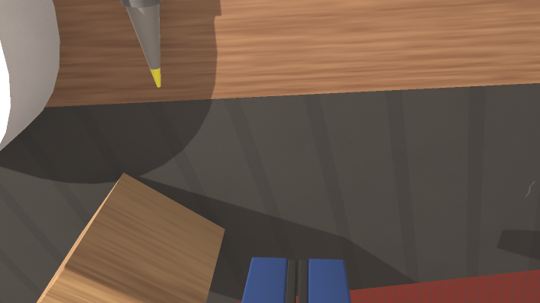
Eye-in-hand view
Along the approach axis only, how far from the fingertips to the spot at pixel column 445, row 205? No need to be exact. -> Roughly 0.04 metres.
Lateral offset, tool tip to the block? No need to be exact. -> Left: 0.05 metres.
Is the spot at pixel column 445, row 205 located on the left relative to the gripper in this image? -> No.
